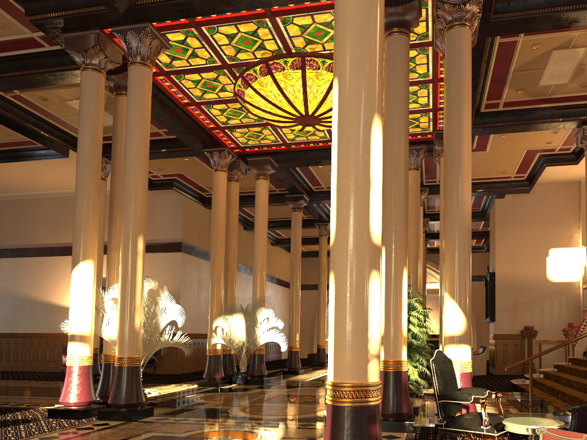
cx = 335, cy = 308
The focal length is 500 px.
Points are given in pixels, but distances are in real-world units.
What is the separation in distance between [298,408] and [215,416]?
154cm

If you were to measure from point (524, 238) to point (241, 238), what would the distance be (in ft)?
37.6

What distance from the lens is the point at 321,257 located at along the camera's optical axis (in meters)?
20.4

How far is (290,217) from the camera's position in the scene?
20.8 m

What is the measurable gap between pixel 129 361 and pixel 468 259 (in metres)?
5.00

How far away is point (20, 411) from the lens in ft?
26.4

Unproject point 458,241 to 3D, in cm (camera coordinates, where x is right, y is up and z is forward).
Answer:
(161, 87, 644)

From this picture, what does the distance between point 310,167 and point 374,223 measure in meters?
12.0

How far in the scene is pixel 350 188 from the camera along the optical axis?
3.25 meters

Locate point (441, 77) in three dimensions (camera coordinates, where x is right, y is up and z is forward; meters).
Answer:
(2.02, 4.42, 9.53)

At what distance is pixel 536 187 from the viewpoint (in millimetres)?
16580

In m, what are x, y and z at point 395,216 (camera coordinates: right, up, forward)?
(0.81, 1.22, 6.62)

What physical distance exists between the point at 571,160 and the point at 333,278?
1261 centimetres

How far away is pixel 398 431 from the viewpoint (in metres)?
6.35

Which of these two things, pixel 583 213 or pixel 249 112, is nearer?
pixel 249 112

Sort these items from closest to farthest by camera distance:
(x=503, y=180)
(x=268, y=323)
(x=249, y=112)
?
(x=249, y=112) → (x=268, y=323) → (x=503, y=180)

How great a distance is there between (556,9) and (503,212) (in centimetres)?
995

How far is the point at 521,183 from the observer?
15742mm

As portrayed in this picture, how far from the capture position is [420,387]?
11.8 metres

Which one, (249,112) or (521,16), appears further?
(249,112)

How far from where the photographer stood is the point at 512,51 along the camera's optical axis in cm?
868

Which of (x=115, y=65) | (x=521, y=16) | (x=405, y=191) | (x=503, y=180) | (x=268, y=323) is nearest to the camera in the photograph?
(x=405, y=191)
